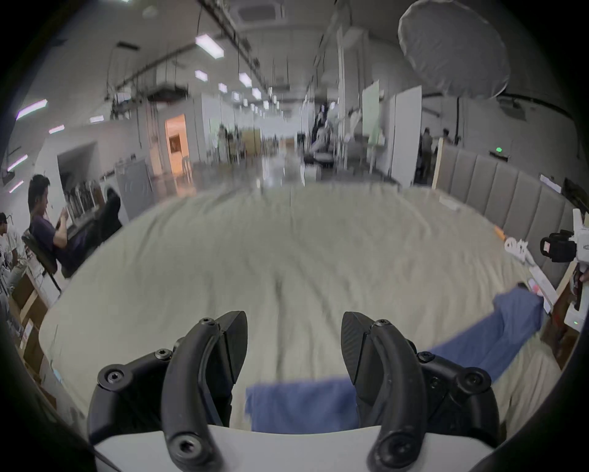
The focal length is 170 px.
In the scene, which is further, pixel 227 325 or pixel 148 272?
pixel 148 272

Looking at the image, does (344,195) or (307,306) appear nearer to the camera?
(307,306)

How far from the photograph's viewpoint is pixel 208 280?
0.361 meters

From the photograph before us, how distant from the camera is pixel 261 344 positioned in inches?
9.60

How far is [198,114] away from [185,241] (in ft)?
23.271

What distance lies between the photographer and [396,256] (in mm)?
424

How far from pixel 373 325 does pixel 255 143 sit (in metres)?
7.461

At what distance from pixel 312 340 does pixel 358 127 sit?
6003 mm

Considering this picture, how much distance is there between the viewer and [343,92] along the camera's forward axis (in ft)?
13.821

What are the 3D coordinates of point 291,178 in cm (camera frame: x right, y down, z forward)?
(-5.5, -114.3, 333.9)

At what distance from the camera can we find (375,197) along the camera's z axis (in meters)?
0.812

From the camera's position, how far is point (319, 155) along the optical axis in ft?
11.995

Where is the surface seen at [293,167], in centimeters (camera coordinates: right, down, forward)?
(-3.9, -176.7, 426.9)

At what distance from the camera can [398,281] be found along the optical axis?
348 millimetres

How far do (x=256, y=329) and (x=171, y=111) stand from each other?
819.2 cm

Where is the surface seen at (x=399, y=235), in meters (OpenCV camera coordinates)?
(0.346, -0.005, 0.513)

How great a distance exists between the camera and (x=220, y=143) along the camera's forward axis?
17.263 ft

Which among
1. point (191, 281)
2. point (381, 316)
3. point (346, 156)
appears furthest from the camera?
point (346, 156)

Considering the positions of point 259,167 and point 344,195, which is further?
point 259,167

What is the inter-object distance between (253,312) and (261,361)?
95mm

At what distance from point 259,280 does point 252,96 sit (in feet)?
25.521

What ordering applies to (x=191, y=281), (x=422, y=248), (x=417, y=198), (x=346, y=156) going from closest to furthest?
(x=191, y=281)
(x=422, y=248)
(x=417, y=198)
(x=346, y=156)

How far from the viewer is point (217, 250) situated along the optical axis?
1.506 ft
